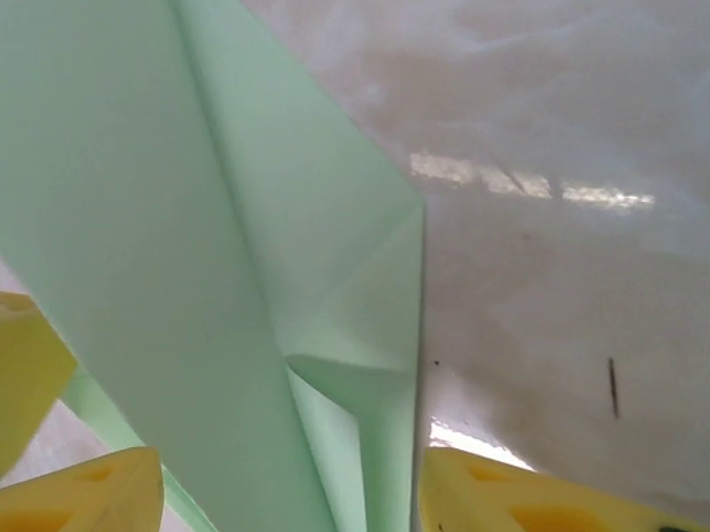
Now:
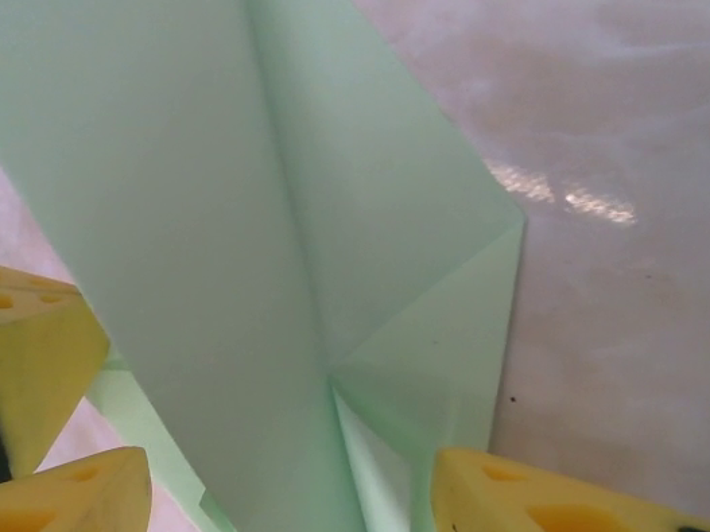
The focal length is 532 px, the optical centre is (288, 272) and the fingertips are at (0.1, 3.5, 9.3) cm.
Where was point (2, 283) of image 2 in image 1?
out of view
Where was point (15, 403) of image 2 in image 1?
out of view
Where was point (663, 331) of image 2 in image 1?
[543, 283]
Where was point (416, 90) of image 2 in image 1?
[325, 101]
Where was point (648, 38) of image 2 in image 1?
[496, 33]
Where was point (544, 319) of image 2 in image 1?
[448, 286]
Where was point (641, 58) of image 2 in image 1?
[494, 51]
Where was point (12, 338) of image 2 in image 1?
out of view
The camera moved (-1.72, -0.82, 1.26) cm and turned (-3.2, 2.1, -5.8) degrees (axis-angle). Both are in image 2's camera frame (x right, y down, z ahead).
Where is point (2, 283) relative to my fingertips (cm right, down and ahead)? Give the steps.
Match in image 1: out of view, so can't triangulate
Depth ~ 11.3 cm
Right of the camera = (x - centre x) * depth / focal length = (2 - 288) * 11.3 / 532 = -6.1 cm
Down from the camera = (y - centre y) * depth / focal length = (283 - 272) * 11.3 / 532 = 0.2 cm
From the fingertips = (right, down, depth) - fingertips = (-6.1, 0.2, 11.3) - (0.1, 3.5, 9.3) = (-6.2, -3.3, 2.0) cm
Between the fingers? no
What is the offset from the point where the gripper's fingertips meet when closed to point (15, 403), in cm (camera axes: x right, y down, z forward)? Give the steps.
Match in image 1: out of view, so can't triangulate
Depth ~ 9.2 cm
Right of the camera = (x - centre x) * depth / focal length = (15 - 288) * 9.2 / 532 = -4.7 cm
Down from the camera = (y - centre y) * depth / focal length = (403 - 272) * 9.2 / 532 = 2.3 cm
From the fingertips = (right, down, depth) - fingertips = (-4.7, 2.3, 9.2) - (0.1, 3.5, 9.3) = (-4.8, -1.2, -0.1) cm
Between the fingers? maybe
